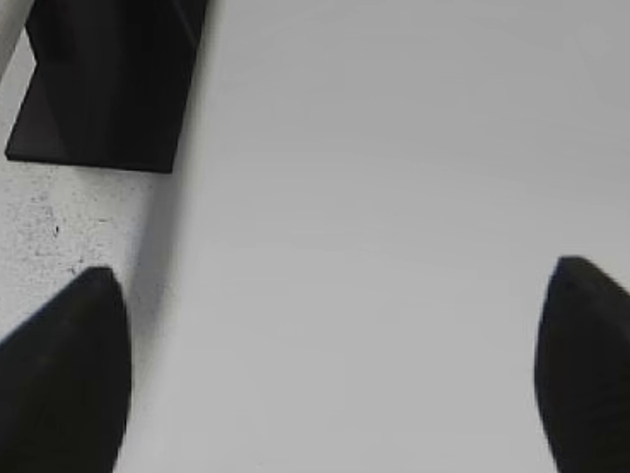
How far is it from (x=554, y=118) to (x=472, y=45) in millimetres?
63

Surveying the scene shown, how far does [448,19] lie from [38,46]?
23.5 centimetres

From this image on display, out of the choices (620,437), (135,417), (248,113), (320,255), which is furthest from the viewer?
(248,113)

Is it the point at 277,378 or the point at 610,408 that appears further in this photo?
the point at 277,378

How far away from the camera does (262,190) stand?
0.405m

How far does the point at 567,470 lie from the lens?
11.1cm

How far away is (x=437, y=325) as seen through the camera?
374 mm

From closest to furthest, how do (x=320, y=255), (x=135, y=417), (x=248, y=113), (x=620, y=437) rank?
1. (x=620, y=437)
2. (x=135, y=417)
3. (x=320, y=255)
4. (x=248, y=113)

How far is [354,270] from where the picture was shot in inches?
15.17

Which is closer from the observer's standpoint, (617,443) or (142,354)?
(617,443)

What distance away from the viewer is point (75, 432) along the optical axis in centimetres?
10.1

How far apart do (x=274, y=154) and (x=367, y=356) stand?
11.3cm

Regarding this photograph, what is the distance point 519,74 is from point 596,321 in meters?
0.372

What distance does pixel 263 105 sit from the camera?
431 millimetres

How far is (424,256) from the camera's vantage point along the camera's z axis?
1.282ft

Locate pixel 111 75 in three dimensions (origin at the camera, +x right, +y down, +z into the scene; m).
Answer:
(-0.094, -0.075, 0.388)

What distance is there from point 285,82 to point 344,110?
0.035 meters

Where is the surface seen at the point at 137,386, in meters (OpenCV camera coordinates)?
(-0.072, 0.061, 0.354)

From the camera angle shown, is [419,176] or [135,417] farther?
[419,176]

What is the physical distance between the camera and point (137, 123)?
0.416 metres

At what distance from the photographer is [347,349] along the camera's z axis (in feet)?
1.203

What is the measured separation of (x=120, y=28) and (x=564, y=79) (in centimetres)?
23.7

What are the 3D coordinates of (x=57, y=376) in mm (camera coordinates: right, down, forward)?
(-28, 15, 95)
